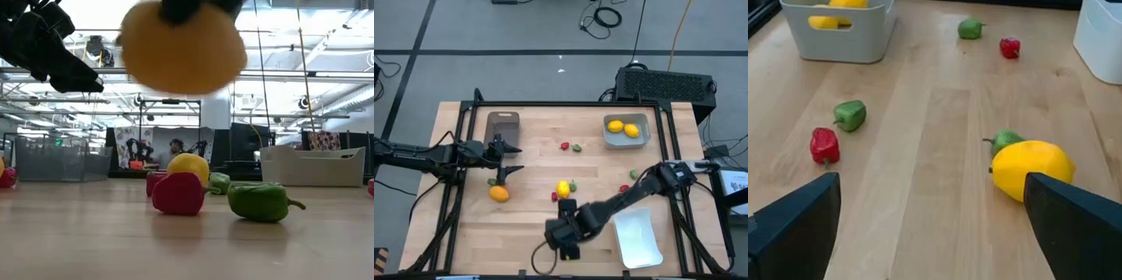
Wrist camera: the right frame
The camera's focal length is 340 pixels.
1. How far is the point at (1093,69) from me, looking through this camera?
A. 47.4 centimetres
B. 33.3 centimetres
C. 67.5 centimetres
A.
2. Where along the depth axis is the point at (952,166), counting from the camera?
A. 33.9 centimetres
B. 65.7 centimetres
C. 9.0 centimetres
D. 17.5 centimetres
A.
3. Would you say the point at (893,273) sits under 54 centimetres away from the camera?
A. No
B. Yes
B.
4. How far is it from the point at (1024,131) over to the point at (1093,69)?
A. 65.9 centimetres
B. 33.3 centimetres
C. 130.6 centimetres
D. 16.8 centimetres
D.
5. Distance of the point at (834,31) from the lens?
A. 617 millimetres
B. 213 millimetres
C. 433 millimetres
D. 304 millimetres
C.
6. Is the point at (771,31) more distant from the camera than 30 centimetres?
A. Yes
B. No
A.
